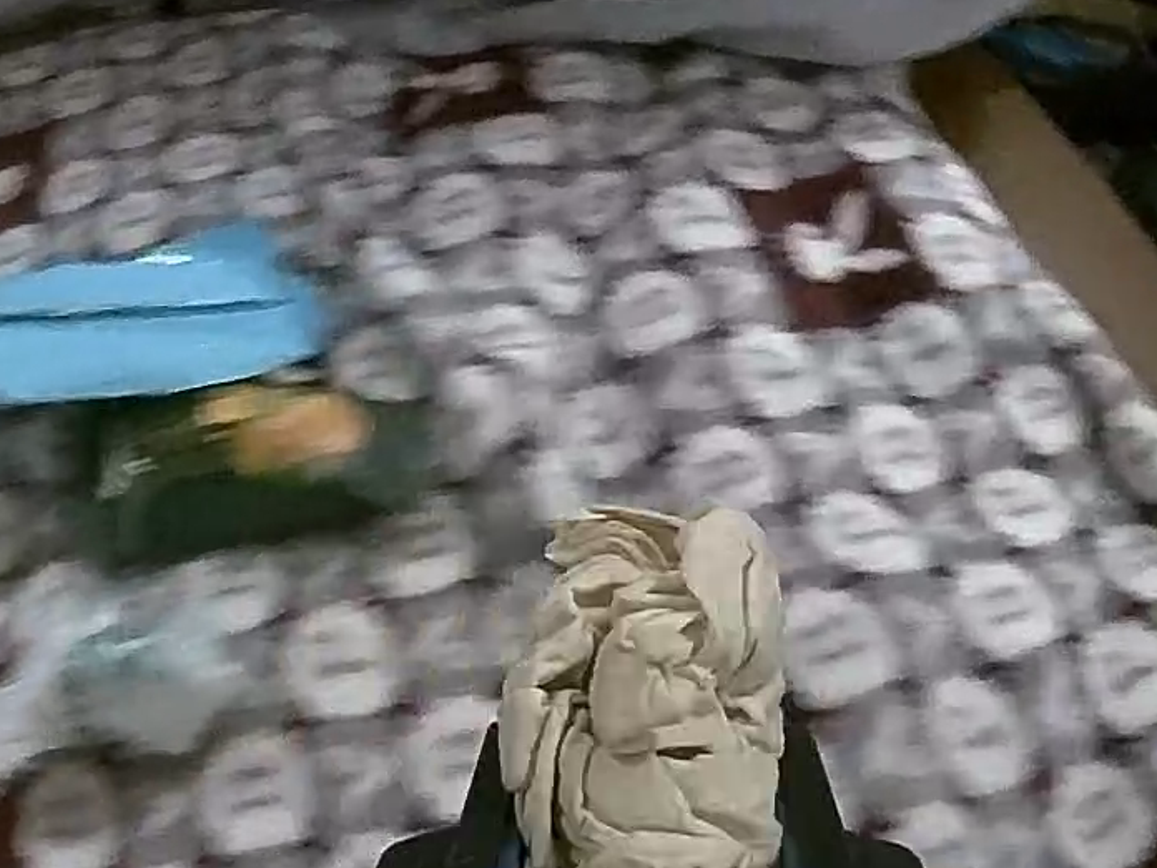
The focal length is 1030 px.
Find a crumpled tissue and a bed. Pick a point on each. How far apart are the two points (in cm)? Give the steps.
Crumpled tissue: pixel (645, 745), depth ≈ 9.8 cm
Bed: pixel (745, 360), depth ≈ 26.8 cm
Gap in the image plane ≈ 6.9 cm
Depth gap = 26.8 − 9.8 = 17.0 cm
Distance = √(gap in the image plane² + depth gap²) = √(6.9² + 17.0²) = 18.3 cm
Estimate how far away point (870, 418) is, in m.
0.268
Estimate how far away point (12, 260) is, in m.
0.290
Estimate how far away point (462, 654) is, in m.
0.226
